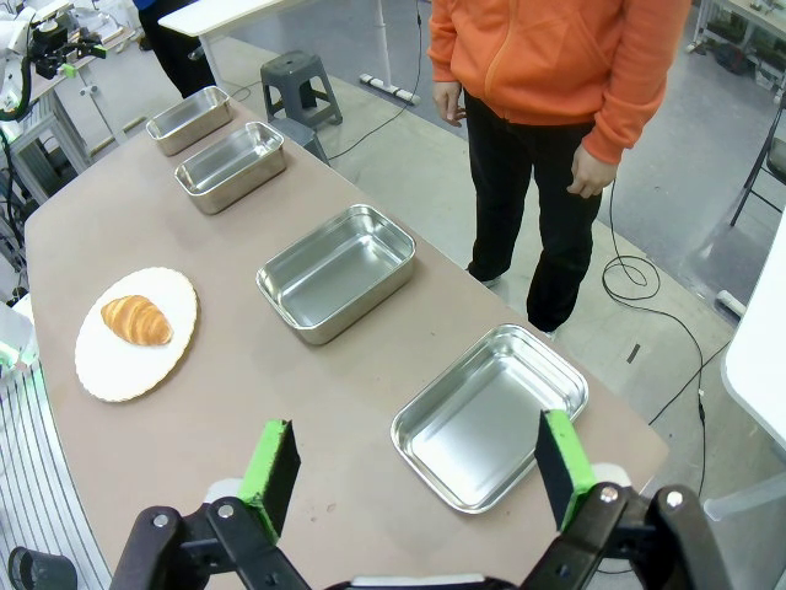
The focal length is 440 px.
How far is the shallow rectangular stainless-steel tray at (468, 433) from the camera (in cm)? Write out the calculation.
True size ≈ 18.4 cm
Edge pixels: (425, 480), (553, 352)
Size in the image = √((553 − 425)² + (480 − 352)²) = 181 px
Depth = focal length × true size ÷ size in the image = 440 × 18.4 ÷ 181 = 44.7 cm
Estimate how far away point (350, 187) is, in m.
0.688
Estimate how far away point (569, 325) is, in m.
1.466
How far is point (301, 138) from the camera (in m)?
1.517
